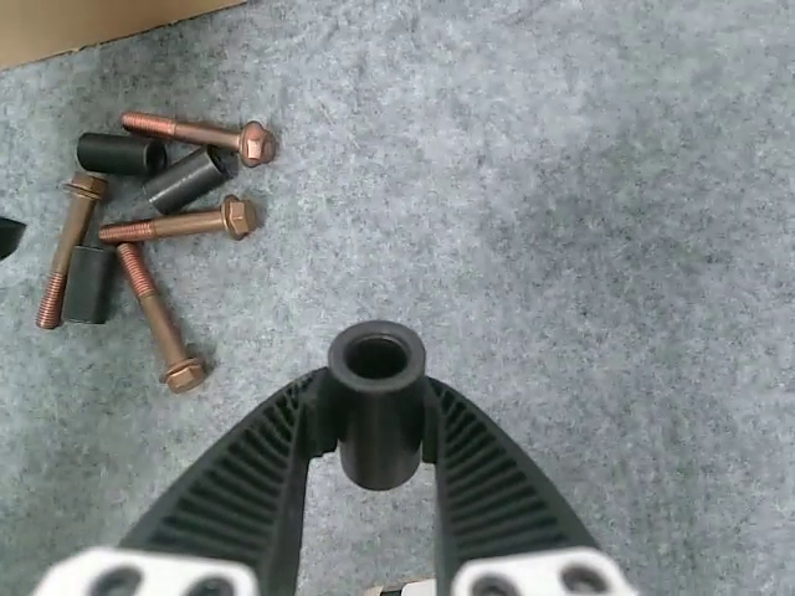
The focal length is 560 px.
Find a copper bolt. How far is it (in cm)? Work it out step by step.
Location: (183, 375)
Endpoints: (147, 269), (187, 390)
Apparent size = sqrt((187 - 147)**2 + (390 - 269)**2) = 127 px
Physical size ~ 6.1 cm
Distance from the camera = focal length * physical size / apparent size = 560 * 6.1 / 127 = 26.9 cm
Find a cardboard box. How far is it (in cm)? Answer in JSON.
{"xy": [37, 27], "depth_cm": 25.2}
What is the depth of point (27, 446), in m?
0.265
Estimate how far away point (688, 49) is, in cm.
25.0
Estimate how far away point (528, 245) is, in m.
0.250
